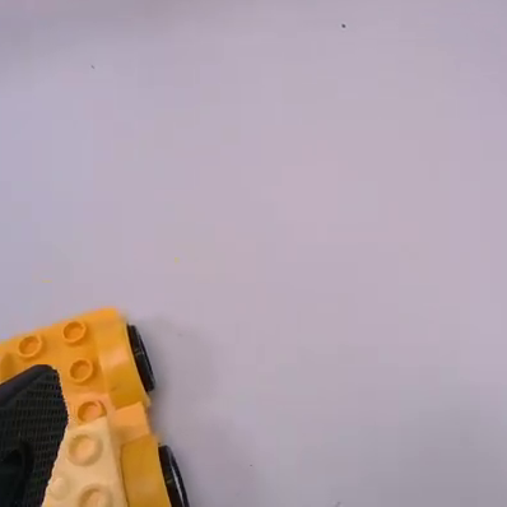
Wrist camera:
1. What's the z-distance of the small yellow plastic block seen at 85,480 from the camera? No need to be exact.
148 mm
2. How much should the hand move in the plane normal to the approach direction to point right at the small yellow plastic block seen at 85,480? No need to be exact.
left: 64 mm / down: 65 mm
